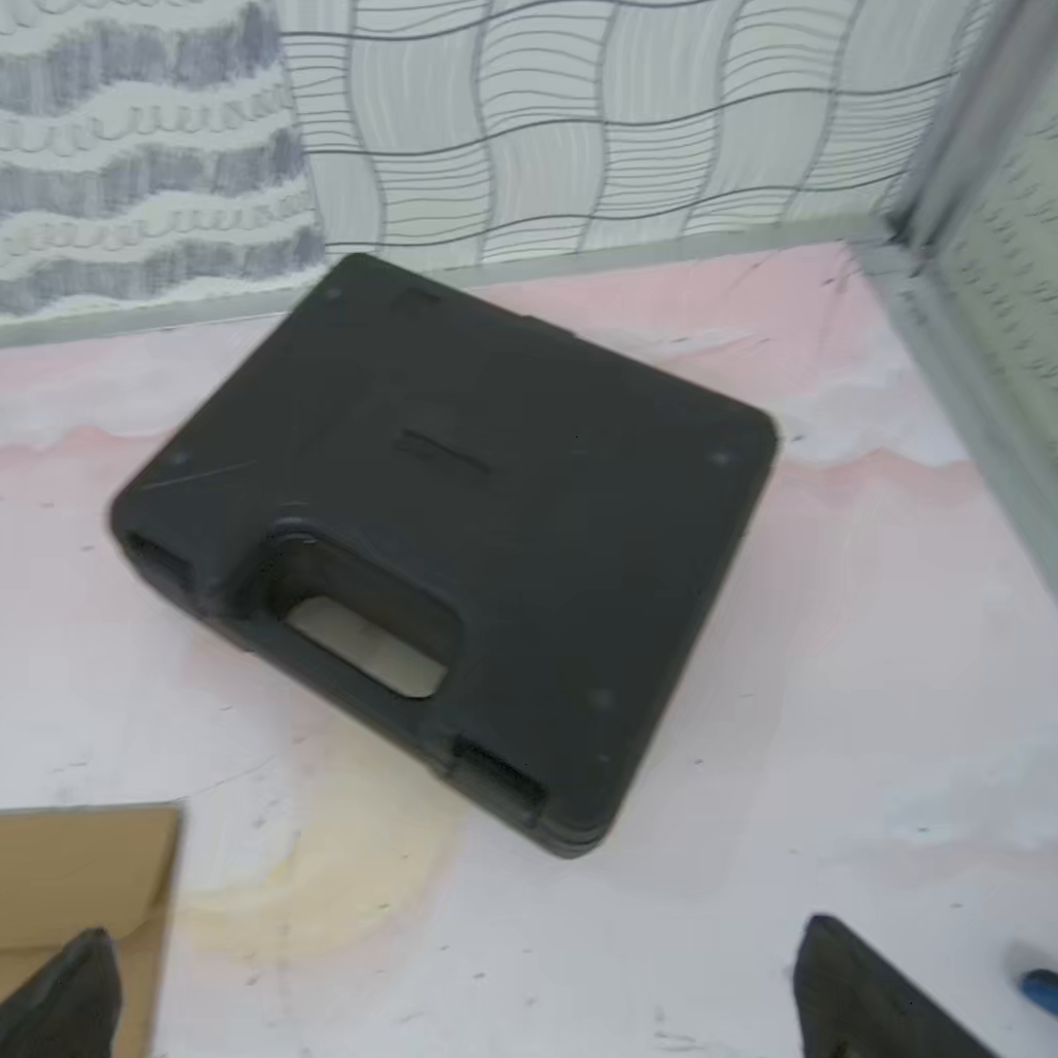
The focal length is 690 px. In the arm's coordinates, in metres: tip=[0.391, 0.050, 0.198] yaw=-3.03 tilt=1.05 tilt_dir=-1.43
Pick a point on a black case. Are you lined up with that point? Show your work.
Black case: at (432, 464)
Spot straight below the gripper: (472, 1023)
Gap right in the image ≈ -0.014 m
Gap up in the image ≈ 0.181 m
Image right, in the arm's axes = (cos(yaw), sin(yaw)) = (cos(-3.03), sin(-3.03)) = (-0.994, -0.111)
Image up, in the arm's axes = (-sin(yaw), cos(yaw)) = (0.111, -0.994)
Move = gap right × image right + gap up × image up = -0.014 × (-0.994, -0.111) + 0.181 × (0.111, -0.994) = (0.034, -0.178) m
Goal = tip + move = (0.391, 0.050) + (0.034, -0.178) = (0.425, -0.128) m
Length of the move = √(0.034² + (-0.178)²) = 0.181 m
Lined up (within 0.02 m)? 0.181 ≥ 0.02, so no
